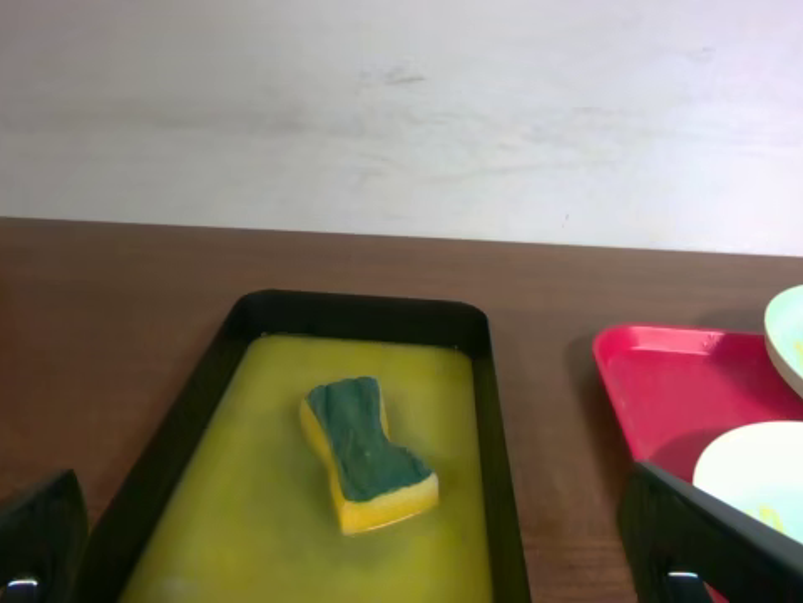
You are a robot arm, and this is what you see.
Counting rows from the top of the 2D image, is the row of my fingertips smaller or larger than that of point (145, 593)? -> smaller
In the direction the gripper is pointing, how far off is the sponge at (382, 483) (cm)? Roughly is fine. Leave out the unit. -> 14
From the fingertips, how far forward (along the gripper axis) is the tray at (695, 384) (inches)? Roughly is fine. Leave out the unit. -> 10
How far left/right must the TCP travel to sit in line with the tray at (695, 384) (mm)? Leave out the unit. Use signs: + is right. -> +242
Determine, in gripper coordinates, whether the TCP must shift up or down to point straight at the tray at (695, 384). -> down
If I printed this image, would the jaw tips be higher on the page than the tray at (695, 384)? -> no
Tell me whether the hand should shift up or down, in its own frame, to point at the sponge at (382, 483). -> down
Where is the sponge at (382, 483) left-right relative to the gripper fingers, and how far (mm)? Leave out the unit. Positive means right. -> +13
